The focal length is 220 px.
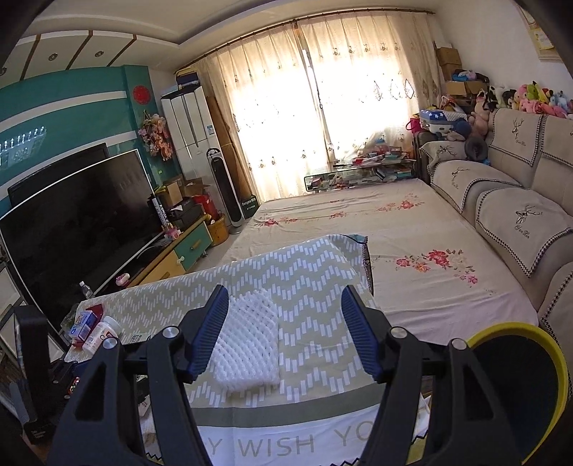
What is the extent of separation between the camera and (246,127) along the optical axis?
2.494 meters

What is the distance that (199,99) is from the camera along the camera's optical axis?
204.2 cm

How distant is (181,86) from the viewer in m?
1.877

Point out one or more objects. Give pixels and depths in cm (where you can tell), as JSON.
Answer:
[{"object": "yellow-rimmed bin", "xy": [516, 391]}, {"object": "sofa", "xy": [519, 215]}, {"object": "flowered bed", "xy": [394, 244], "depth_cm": 116.6}]

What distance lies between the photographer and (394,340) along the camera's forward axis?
69 millimetres

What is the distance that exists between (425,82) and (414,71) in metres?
0.185

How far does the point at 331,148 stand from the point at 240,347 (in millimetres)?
2573

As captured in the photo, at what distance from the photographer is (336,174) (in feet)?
7.609

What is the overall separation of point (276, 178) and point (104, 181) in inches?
78.48

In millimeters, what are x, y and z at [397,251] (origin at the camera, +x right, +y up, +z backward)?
(616, -94, -1097)

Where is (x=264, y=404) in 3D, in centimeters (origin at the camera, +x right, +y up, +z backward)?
(-1.9, -16.2, -16.4)

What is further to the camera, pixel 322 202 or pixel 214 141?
pixel 214 141

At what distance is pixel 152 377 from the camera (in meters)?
0.050

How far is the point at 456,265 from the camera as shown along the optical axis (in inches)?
33.22

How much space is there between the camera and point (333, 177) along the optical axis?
233.0 centimetres

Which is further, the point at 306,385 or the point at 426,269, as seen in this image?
the point at 426,269

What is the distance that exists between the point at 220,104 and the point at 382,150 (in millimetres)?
2069

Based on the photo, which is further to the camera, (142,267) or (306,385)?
(142,267)
